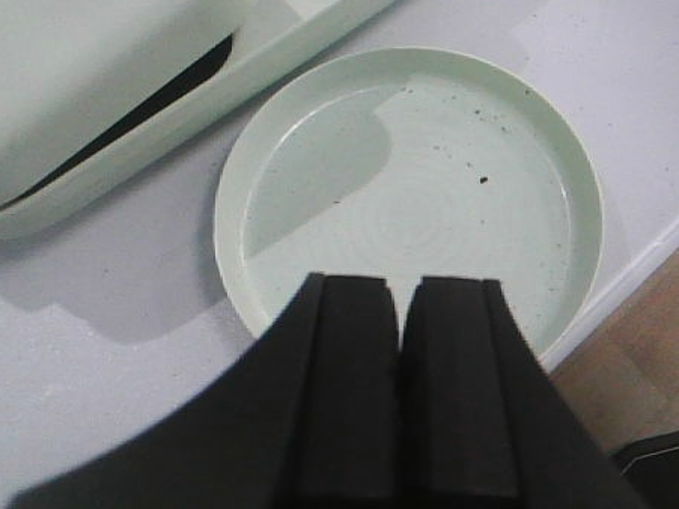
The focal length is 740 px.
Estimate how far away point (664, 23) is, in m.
0.428
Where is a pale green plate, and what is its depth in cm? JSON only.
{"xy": [405, 164], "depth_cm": 38.1}
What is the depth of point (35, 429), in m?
0.324
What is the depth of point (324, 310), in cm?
10.3
